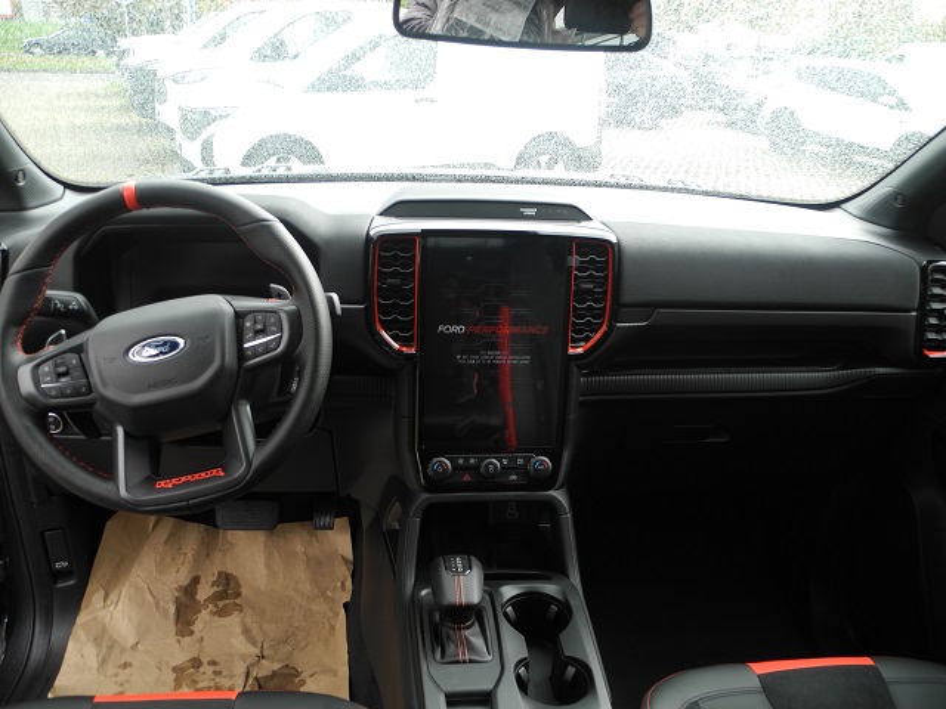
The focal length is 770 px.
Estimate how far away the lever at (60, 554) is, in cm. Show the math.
Opposite edges: (53, 529), (63, 574)
True size ~ 7.0 cm
Apparent size = sqrt((63 - 53)**2 + (574 - 529)**2) = 46 px
Depth = focal length * true size / apparent size = 770 * 7.0 / 46 = 117.2 cm
